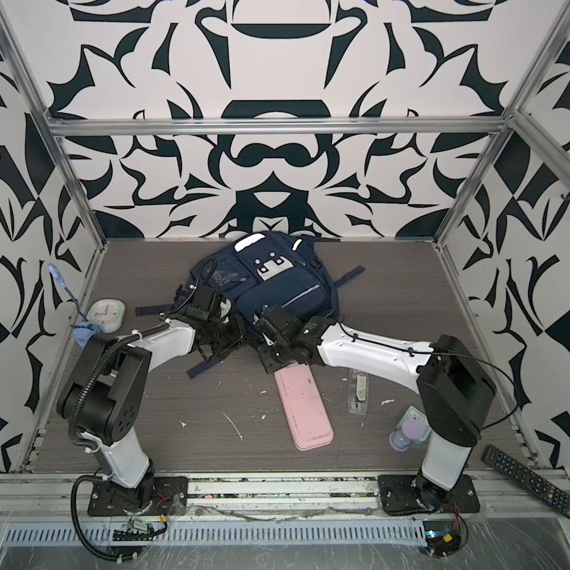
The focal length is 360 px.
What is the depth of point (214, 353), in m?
0.871
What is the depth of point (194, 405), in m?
0.884
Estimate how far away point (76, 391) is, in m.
0.482
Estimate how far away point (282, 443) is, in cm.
82.6
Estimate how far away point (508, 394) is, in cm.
95.7
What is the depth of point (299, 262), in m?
1.110
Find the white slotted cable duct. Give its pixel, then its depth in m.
(364, 530), 0.723 m
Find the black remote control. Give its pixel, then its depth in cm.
(514, 470), 77.7 cm
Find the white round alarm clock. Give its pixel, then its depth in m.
(109, 314), 1.011 m
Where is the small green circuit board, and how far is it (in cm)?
(442, 538), 71.6 cm
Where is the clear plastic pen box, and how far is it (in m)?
(358, 381), 0.906 m
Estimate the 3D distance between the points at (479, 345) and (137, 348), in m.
0.975
